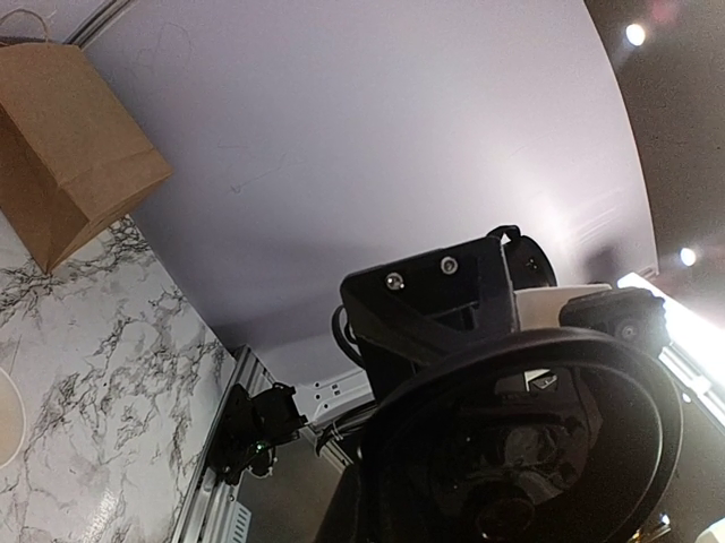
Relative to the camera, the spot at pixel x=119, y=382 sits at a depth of 41.7 centimetres.
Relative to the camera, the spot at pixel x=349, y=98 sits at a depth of 60.1 centimetres.
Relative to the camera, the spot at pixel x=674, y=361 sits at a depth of 49.6 centimetres.
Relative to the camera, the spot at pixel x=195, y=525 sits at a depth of 40.2 centimetres.
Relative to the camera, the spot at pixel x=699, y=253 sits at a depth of 173.0 centimetres.
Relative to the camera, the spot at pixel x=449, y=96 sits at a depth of 60.6 centimetres.
